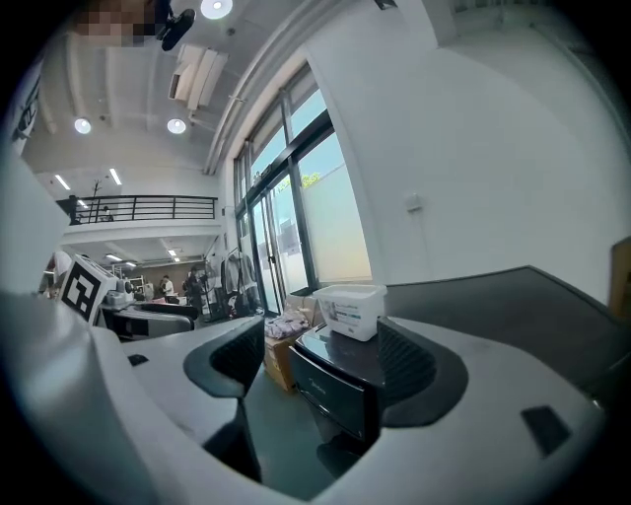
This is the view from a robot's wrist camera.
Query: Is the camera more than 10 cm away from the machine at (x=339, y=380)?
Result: yes
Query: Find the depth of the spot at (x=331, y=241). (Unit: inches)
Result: 67.0 in
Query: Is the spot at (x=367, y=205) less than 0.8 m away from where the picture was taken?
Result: no
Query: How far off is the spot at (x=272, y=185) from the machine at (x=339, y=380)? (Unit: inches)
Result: 114.2 in
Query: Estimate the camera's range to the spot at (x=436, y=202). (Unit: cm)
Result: 72.4 cm
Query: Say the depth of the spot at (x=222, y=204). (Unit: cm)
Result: 402.9 cm
